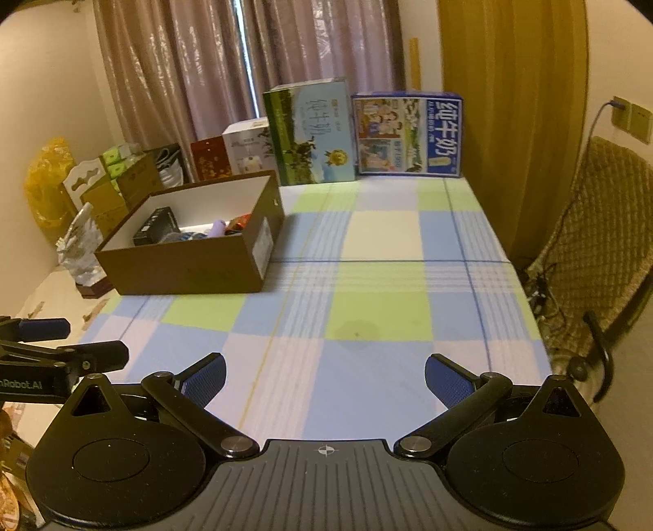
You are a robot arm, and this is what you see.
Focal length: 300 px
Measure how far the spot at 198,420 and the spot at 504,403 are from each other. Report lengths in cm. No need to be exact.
8 centimetres

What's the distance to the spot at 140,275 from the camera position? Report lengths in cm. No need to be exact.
50 centimetres

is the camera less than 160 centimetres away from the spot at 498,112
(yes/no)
yes

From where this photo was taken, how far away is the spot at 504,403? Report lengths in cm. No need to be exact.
7 centimetres

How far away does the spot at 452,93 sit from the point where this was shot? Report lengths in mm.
635 millimetres

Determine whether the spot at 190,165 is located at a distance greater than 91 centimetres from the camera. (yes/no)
yes

